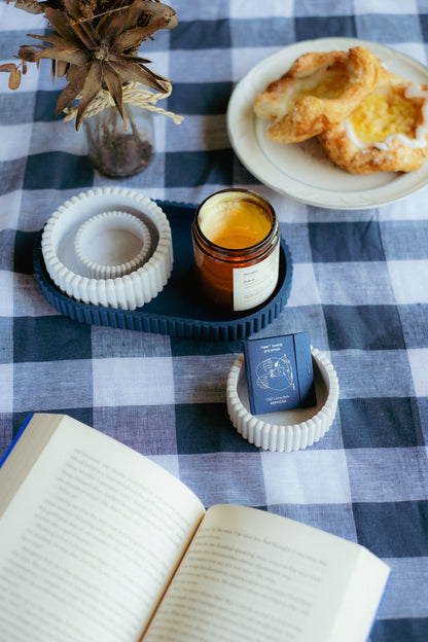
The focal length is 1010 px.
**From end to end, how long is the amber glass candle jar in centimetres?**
I'd put the amber glass candle jar at 9.7 centimetres.

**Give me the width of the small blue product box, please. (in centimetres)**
About 5.1 centimetres.

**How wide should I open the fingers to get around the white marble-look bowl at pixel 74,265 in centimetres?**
Close to 11.0 centimetres.

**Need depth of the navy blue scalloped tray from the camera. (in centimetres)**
Looks like 84.9 centimetres.

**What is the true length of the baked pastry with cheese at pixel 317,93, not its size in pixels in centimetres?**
Maybe 11.6 centimetres.

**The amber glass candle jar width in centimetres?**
It measures about 6.8 centimetres.

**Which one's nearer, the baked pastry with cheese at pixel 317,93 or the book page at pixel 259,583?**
The book page is the nearer one.

